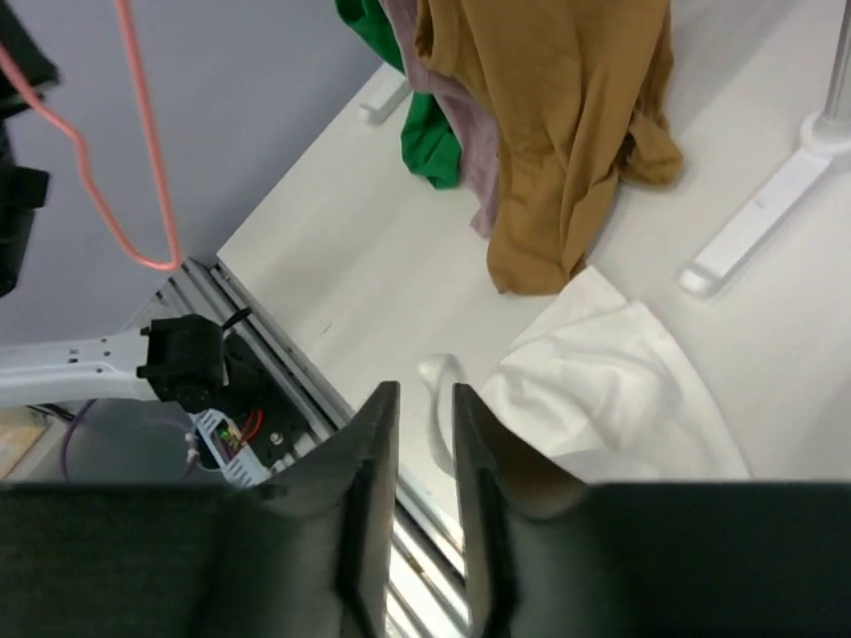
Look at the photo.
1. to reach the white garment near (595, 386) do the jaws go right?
Yes.
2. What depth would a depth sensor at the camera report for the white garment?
Estimated at 46.4 cm.
